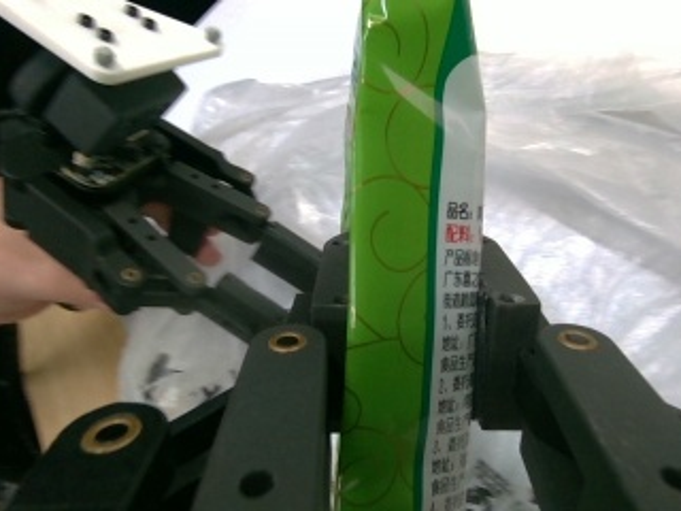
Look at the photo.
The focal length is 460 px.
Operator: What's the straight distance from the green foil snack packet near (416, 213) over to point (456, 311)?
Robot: I'd say 1.8 centimeters.
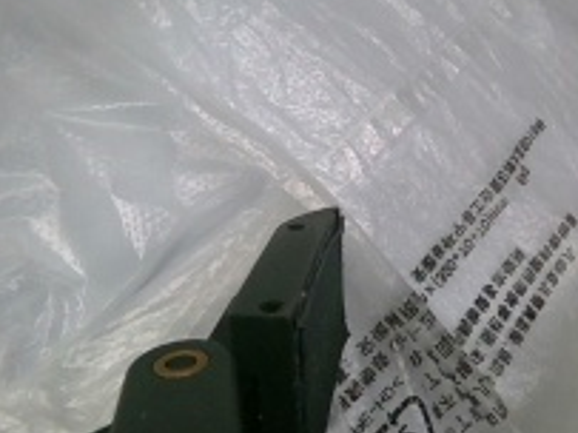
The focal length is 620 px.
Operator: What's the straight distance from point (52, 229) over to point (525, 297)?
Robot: I'd say 9.7 centimeters.
